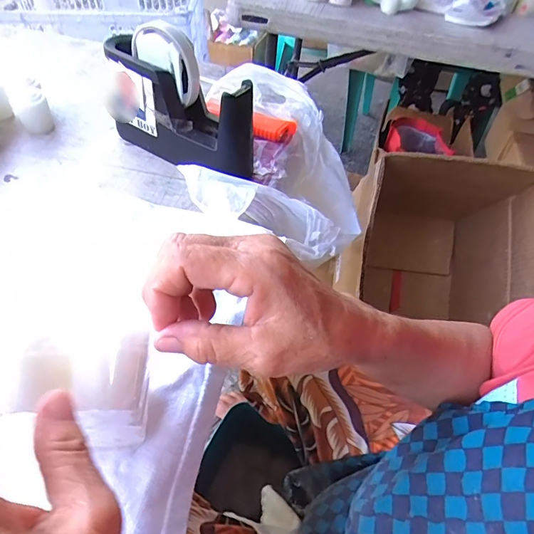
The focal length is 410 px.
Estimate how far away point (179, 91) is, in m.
0.414
